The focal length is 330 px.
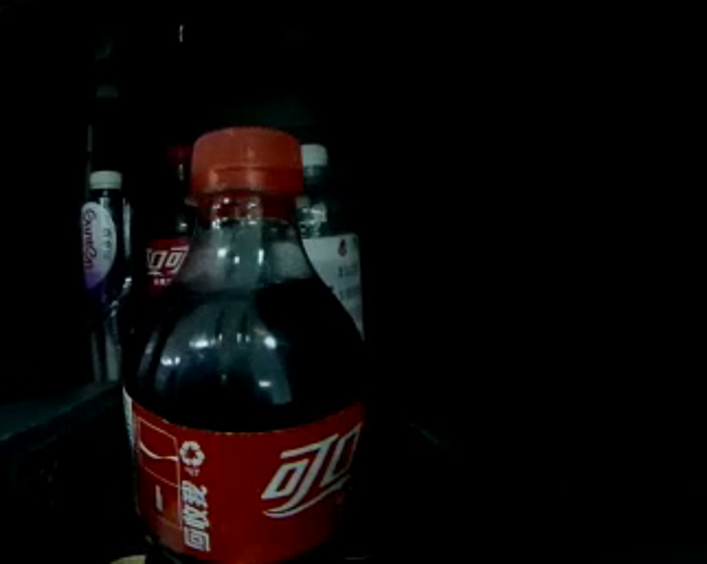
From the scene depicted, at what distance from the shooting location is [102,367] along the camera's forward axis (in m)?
0.26

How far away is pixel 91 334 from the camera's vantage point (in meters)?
0.25

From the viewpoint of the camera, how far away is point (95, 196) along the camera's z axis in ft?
0.76

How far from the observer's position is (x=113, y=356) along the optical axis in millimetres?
255

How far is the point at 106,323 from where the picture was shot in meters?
0.25

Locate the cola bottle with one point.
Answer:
(242, 393)
